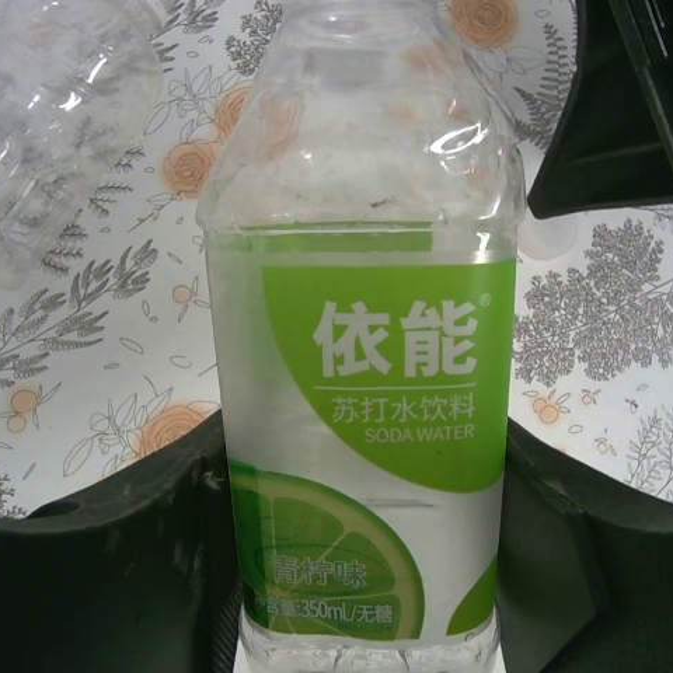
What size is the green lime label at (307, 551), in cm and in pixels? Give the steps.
Actual span ≈ 3.2 cm
Endpoints: (239, 546), (412, 560)
Span in pixels = sqrt((412 - 239)^2 + (560 - 546)^2) = 174 px
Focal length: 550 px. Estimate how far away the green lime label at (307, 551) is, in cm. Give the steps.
Depth = focal length * actual span / span in pixels = 550 * 3.2 / 174 = 10.1 cm
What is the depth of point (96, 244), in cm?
27.1
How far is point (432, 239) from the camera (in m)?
0.082
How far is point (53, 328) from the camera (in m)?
0.266
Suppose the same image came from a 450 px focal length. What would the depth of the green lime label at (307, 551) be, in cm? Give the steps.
Depth = focal length * actual span / span in pixels = 450 * 3.2 / 174 = 8.3 cm
